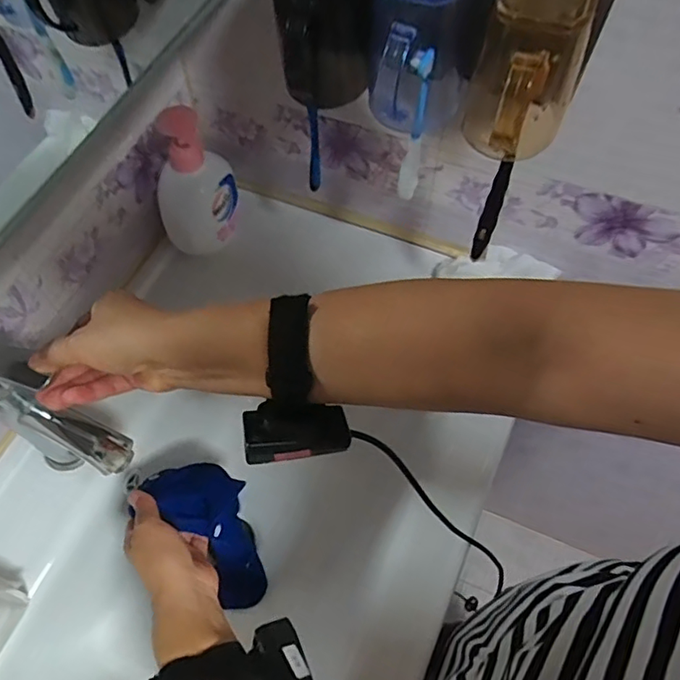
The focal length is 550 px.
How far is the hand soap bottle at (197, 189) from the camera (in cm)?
63.0
